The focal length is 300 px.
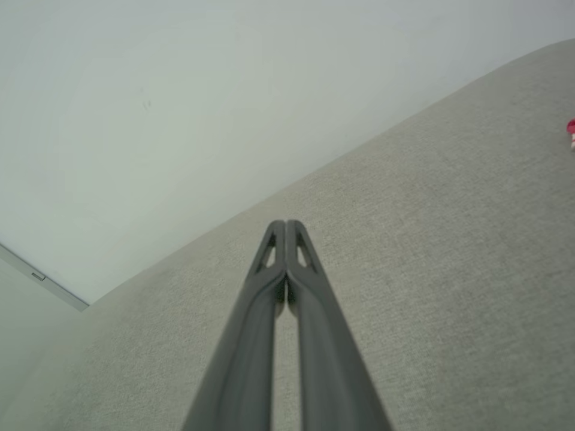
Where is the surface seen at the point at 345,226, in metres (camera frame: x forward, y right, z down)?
(0.309, 0.060, 0.011)

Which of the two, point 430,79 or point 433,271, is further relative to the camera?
point 430,79

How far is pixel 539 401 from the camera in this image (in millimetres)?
140

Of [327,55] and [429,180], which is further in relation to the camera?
[327,55]

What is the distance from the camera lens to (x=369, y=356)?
0.653ft

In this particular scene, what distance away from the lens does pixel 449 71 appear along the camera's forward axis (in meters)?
0.551

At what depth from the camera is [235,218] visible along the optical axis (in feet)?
1.711

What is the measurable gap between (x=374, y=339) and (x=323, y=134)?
0.496 meters

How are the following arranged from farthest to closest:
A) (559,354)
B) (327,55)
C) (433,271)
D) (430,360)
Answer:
(327,55) > (433,271) > (430,360) > (559,354)

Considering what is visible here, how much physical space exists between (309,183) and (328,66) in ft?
0.854

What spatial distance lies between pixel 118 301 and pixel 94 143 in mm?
371

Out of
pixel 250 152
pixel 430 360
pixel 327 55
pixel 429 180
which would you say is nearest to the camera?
pixel 430 360

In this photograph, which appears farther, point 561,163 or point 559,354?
point 561,163

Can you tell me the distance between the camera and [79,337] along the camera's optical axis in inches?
21.00

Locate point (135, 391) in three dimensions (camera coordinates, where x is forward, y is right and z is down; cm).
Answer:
(30.6, -16.2, 18.8)

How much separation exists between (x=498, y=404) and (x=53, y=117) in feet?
2.822

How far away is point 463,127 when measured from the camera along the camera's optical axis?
33.1cm

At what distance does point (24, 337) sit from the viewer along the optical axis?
0.794 m

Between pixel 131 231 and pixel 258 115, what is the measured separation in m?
0.483

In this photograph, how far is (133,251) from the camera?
2.746 ft

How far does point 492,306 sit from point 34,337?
1112 mm

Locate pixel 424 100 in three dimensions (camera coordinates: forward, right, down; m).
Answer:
(0.581, 0.270, -0.227)

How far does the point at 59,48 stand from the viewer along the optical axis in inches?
21.98
